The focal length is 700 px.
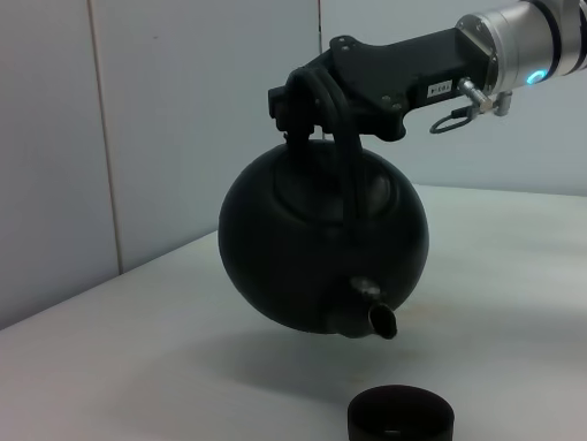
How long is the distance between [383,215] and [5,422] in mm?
248

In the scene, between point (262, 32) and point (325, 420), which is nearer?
point (325, 420)

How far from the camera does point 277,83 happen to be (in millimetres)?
845

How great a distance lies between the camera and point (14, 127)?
53.5 cm

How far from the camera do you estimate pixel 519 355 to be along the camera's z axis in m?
0.455

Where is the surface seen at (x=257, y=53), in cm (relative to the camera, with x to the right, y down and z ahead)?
(-4.2, -19.2, 80.1)

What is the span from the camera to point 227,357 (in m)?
0.474

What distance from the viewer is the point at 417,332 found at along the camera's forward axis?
495mm

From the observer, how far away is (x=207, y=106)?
0.734 m

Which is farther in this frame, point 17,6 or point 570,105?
point 570,105

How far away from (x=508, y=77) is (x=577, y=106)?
1.433 feet

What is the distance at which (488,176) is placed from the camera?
893 mm

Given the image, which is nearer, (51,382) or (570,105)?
(51,382)

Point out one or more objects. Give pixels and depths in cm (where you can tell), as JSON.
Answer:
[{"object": "tiny black cup", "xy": [402, 426], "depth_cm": 36.8}, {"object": "spout", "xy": [374, 314], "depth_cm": 36.7}, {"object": "teapot", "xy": [319, 235], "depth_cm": 38.1}, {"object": "handle", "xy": [338, 138]}]

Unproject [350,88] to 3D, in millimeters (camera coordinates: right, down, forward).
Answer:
(32, -75, 397)

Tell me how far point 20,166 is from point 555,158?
0.606 meters

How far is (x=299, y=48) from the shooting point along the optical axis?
0.882 meters

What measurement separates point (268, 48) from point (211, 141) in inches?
5.98
